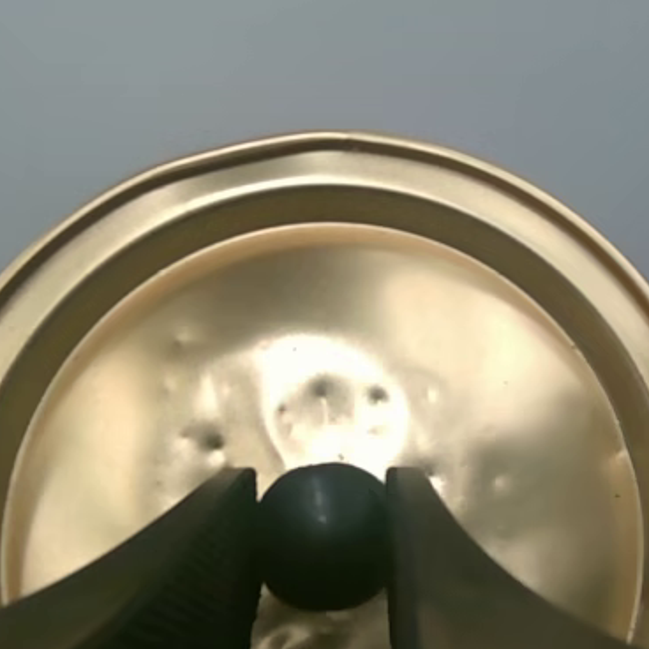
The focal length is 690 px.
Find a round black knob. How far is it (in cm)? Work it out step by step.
Pixel: (321, 515)
Edge pixels: (323, 464), (323, 609)
Apparent size = 609 − 464 = 145 px
Physical size ≈ 2.5 cm
Depth = focal length × physical size / apparent size = 690 × 2.5 / 145 = 11.9 cm
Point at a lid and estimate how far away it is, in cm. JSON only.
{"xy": [274, 307], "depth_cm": 15.1}
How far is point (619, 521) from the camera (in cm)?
14.5
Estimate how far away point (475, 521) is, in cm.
14.3
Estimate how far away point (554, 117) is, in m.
0.291
